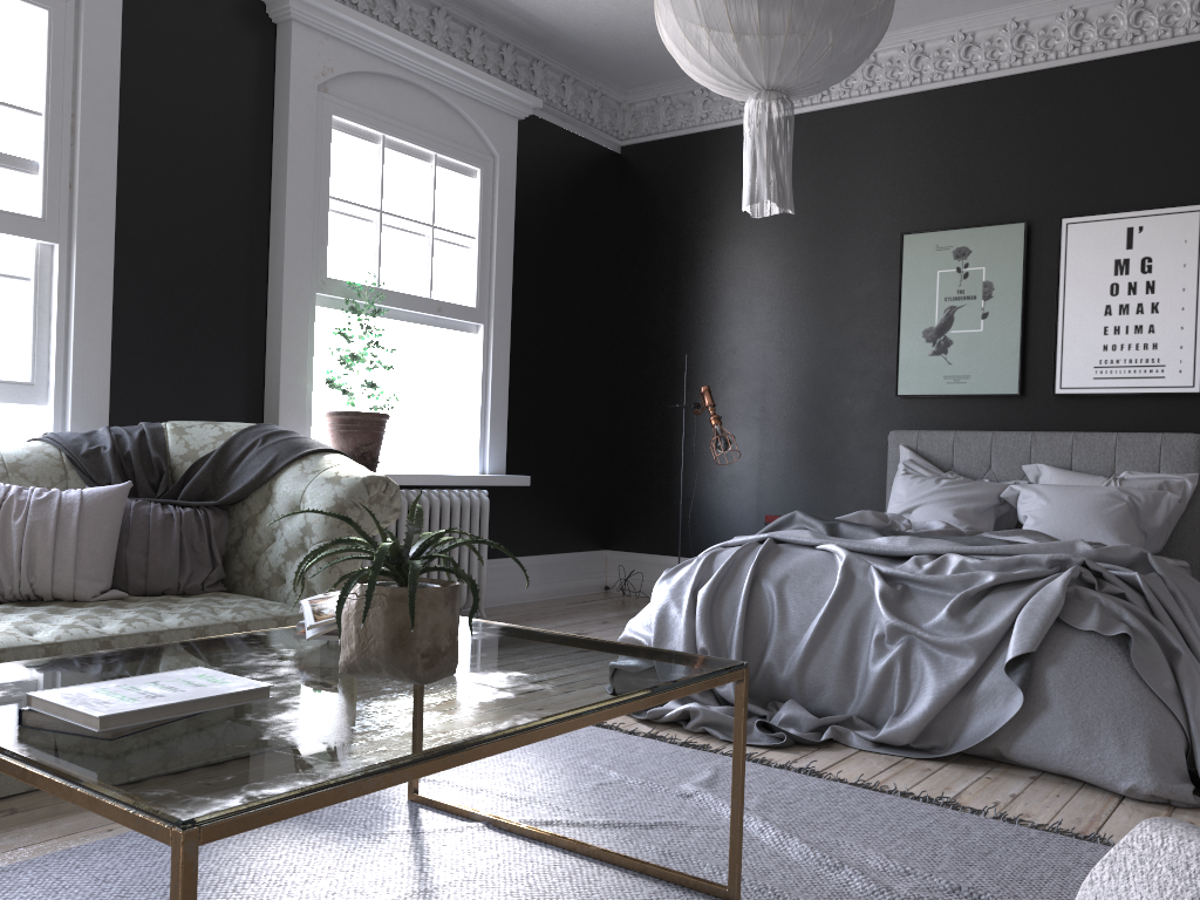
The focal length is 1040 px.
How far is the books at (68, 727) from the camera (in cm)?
175.6
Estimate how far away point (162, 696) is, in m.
1.70
